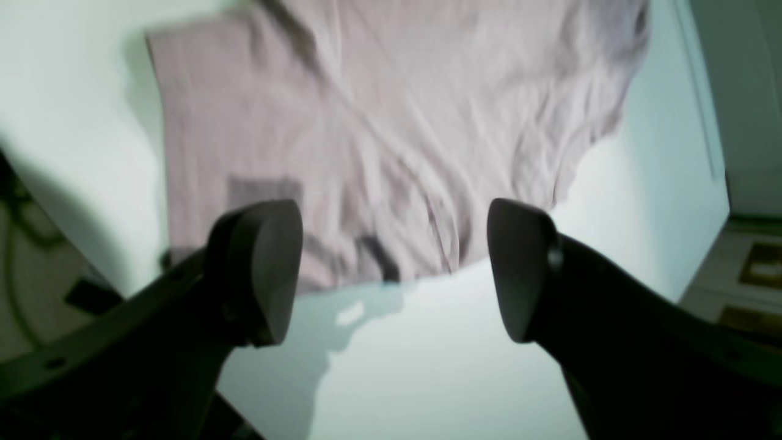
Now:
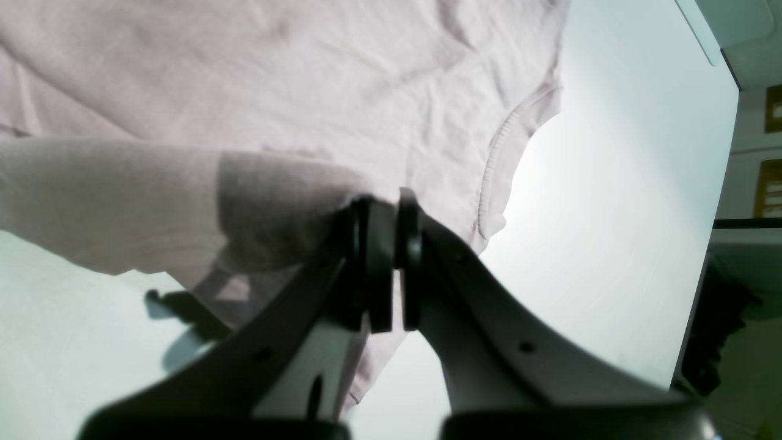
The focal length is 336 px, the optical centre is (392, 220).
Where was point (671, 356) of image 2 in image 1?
hidden
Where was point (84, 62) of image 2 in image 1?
out of view
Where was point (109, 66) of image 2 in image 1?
out of view
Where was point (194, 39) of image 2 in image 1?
out of view
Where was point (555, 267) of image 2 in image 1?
hidden
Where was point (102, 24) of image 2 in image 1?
out of view
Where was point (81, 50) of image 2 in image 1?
out of view
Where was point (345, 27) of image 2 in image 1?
out of view
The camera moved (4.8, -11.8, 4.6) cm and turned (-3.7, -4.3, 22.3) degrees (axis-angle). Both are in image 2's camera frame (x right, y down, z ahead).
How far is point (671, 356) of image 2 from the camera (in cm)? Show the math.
Same point in image 1: hidden, so can't triangulate
Depth: about 46.8 cm
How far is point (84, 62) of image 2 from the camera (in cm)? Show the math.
Same point in image 1: out of view, so can't triangulate
Depth: about 15.2 cm
